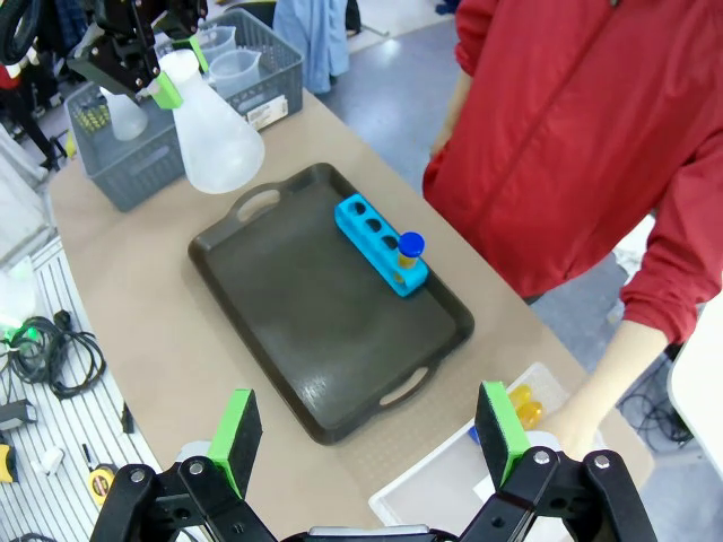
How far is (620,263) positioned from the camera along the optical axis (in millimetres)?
1648

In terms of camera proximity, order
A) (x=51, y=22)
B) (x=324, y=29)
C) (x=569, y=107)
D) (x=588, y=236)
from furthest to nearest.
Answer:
1. (x=324, y=29)
2. (x=51, y=22)
3. (x=588, y=236)
4. (x=569, y=107)

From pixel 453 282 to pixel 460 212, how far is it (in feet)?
0.51

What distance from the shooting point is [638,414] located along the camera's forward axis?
1.39 meters

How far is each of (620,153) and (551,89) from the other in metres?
0.12

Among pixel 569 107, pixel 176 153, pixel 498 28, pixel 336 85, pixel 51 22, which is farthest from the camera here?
pixel 336 85

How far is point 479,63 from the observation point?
21.53 inches

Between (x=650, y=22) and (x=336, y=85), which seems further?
(x=336, y=85)

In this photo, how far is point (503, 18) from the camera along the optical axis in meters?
0.46

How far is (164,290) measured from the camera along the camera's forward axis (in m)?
0.62

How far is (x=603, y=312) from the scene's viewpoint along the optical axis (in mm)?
1604

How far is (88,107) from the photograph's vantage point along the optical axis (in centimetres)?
70.4

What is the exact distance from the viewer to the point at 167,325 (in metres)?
0.59

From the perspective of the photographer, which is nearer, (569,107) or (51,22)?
(569,107)

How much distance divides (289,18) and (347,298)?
60.24 inches

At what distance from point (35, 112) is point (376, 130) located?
7.719ft

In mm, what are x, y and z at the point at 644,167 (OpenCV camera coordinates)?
(358, -141, 421)

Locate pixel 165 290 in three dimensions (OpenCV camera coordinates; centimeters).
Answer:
(-32.3, 2.0, 61.9)

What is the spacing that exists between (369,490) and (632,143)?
563 mm

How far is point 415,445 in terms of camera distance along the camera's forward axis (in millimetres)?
532

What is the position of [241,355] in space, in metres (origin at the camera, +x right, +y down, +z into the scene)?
(-0.179, 0.113, 0.581)

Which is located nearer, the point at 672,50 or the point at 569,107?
the point at 672,50

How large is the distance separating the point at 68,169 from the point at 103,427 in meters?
0.56
